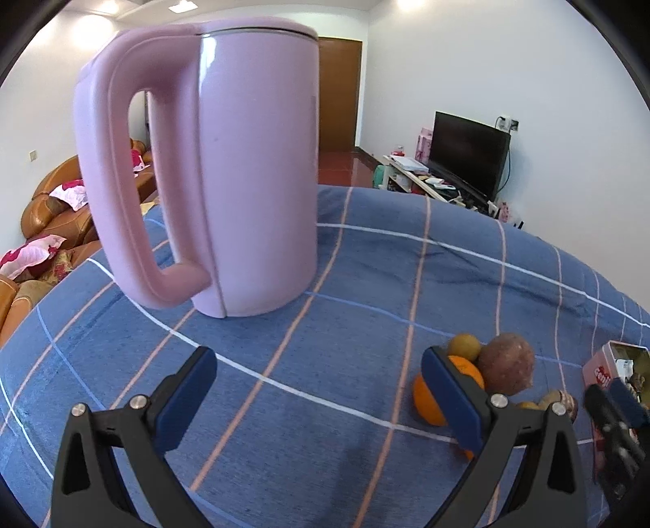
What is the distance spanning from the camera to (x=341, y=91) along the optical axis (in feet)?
10.476

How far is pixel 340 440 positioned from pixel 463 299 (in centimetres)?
17.0

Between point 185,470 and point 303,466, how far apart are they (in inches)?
2.76

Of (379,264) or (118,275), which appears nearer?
(118,275)

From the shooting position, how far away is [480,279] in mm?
210

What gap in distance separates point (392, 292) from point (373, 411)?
0.376ft

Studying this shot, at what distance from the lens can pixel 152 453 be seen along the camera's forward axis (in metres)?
0.040

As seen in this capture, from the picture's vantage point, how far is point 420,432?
0.410ft

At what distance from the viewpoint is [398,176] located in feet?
6.298

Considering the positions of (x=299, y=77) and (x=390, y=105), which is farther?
(x=390, y=105)

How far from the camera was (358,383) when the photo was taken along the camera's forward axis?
154 millimetres

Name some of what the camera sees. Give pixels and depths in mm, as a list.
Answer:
- loop handle (179, 169): 115 mm
- table (366, 263): 247 mm

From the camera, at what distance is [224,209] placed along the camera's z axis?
0.138m

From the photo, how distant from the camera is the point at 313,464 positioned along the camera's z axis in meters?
0.111

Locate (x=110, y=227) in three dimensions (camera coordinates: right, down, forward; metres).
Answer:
(-0.092, -0.022, 0.080)

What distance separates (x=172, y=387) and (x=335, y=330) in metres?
0.136

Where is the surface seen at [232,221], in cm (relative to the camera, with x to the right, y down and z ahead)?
(-5.3, -3.5, 14.6)

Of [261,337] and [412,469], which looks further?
[261,337]
